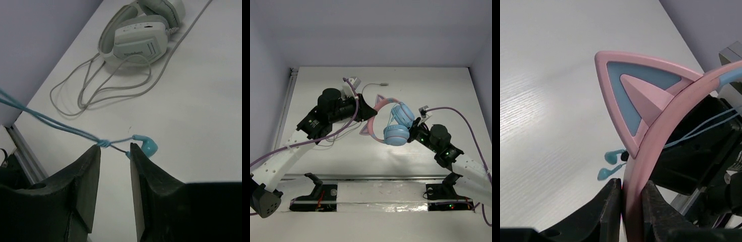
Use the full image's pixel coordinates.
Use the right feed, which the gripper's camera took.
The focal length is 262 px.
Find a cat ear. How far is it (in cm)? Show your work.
Position in the image: (638, 102)
Endpoints: (595, 57), (662, 111)
Span in pixels = √((662 − 595)² + (111 − 57)²) = 86 px
Actual span ≈ 4.1 cm
Depth = focal length × actual span / span in pixels = 262 × 4.1 / 86 = 12.5 cm
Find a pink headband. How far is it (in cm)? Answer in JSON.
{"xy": [693, 92], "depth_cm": 12.8}
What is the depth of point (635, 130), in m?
0.131
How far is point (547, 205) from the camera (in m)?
0.398
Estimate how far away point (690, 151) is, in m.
0.270
